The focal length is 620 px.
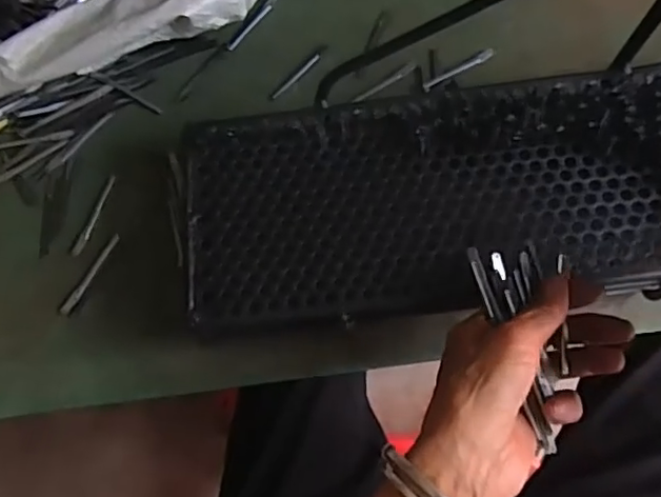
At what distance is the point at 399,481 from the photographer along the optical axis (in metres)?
0.293

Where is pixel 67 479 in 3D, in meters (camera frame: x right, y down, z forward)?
(-0.396, 0.347, 0.979)

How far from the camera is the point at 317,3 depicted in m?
0.525

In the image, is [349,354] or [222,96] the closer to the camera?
[349,354]

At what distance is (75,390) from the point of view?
0.459 metres

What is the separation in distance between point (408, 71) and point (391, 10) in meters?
0.064

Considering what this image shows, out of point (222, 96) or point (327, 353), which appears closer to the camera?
point (327, 353)

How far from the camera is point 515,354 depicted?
31.3 cm

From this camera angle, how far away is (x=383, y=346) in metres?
0.448

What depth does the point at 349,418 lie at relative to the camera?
55.0 centimetres

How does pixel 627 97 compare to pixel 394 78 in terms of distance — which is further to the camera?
pixel 394 78

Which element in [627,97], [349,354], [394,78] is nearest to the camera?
[627,97]

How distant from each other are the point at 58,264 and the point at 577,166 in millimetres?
385

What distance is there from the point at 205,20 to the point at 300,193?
159 mm

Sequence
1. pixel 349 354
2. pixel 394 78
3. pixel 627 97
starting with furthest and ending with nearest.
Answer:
pixel 394 78
pixel 349 354
pixel 627 97

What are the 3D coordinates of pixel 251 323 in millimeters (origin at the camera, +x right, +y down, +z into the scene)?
(-50, 47, 399)

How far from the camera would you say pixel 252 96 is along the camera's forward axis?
1.664 feet

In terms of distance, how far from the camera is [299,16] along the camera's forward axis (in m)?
0.521

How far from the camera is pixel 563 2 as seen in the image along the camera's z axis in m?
0.515

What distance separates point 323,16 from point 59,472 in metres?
0.813

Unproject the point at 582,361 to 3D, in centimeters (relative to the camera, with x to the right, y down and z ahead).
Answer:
(14.3, 6.4, 35.4)

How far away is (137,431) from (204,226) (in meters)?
0.695

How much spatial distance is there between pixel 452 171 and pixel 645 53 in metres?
0.225
